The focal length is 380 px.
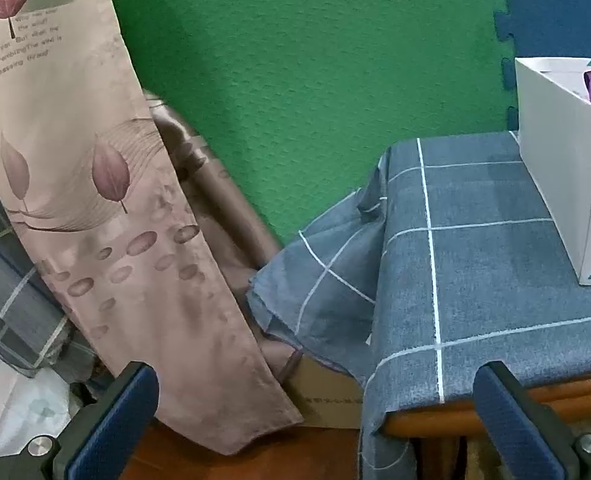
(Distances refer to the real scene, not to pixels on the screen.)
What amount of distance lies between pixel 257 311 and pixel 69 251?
0.983 ft

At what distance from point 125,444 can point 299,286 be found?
1.430 feet

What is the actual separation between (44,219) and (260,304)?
13.62 inches

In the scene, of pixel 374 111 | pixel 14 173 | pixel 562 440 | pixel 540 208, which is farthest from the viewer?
pixel 374 111

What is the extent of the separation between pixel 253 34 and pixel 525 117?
0.428m

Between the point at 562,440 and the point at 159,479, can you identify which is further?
the point at 159,479

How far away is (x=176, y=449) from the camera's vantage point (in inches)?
27.48

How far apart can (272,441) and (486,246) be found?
0.609 meters

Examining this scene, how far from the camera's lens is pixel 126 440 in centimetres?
8.1

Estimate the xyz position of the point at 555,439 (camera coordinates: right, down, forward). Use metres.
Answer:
(0.058, 0.044, 0.060)

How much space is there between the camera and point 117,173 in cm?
50.8

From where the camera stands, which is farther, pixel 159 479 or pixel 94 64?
pixel 159 479

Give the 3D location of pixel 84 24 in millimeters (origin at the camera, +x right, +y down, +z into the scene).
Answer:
(-317, -323, 424)

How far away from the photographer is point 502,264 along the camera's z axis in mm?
228

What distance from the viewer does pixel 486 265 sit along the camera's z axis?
23.2cm

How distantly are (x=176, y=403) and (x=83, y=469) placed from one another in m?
0.575

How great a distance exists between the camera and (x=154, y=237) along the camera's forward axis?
539mm

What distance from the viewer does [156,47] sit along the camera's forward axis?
0.584 metres

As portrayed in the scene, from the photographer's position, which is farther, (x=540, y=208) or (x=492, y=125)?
(x=492, y=125)

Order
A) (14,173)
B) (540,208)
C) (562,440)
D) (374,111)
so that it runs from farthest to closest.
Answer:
(374,111)
(14,173)
(540,208)
(562,440)

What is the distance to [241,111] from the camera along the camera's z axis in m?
0.618

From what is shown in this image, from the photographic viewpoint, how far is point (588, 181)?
163mm

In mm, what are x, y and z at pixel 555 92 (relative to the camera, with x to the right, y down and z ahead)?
(172, -102, 193)
